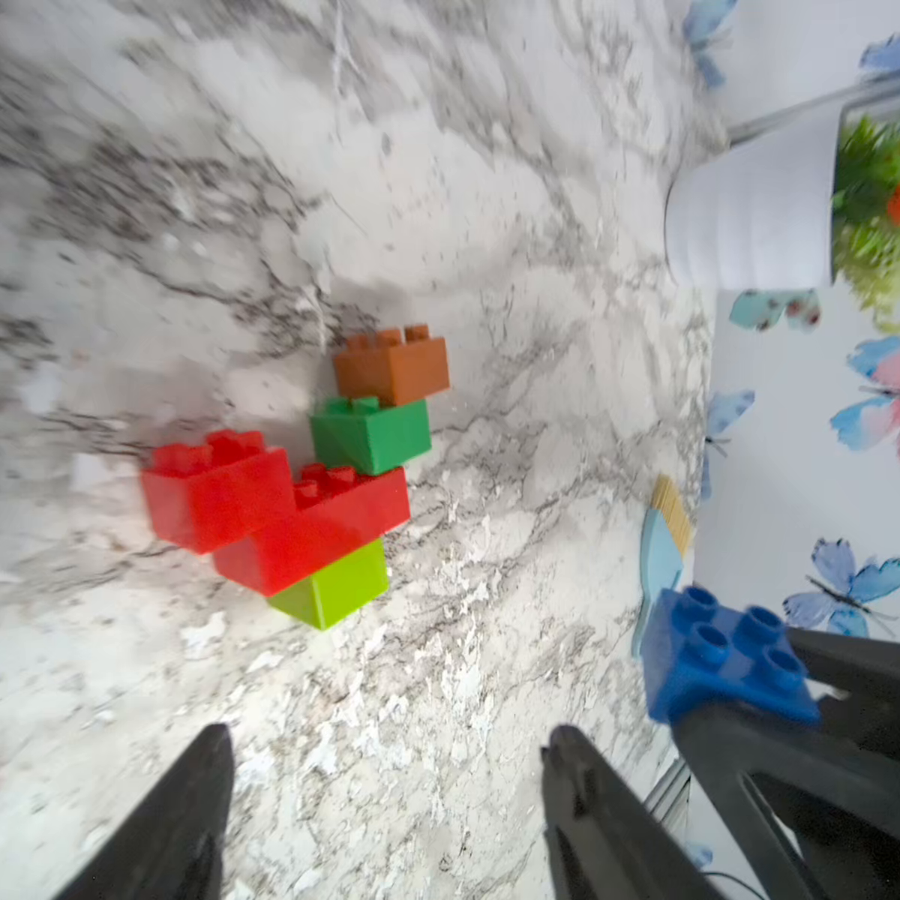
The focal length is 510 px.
If the blue brick @ (x=712, y=651) is to end up where the lime green brick @ (x=352, y=579) is now, must it go left or right in the camera view?
[A] left [B] right
[A] left
Suppose the photo is turned upside down. Does the blue brick @ (x=712, y=651) end up nearer the top than the orange brick @ (x=391, y=367)?
[A] yes [B] no
[A] yes
If this photo were rotated 180 degrees, which would then sit nearer the top edge, the lime green brick @ (x=352, y=579) or the orange brick @ (x=391, y=367)?
[A] the orange brick [B] the lime green brick
[B] the lime green brick
To avoid crossing, the arm entering from the image's right edge should take which object, the lime green brick @ (x=352, y=579) or the blue brick @ (x=712, y=651)?
[A] the lime green brick [B] the blue brick
[B] the blue brick
Would the orange brick @ (x=391, y=367) need a longer hook than the blue brick @ (x=712, y=651) to pull it in to the camera?
[A] no [B] yes
[B] yes
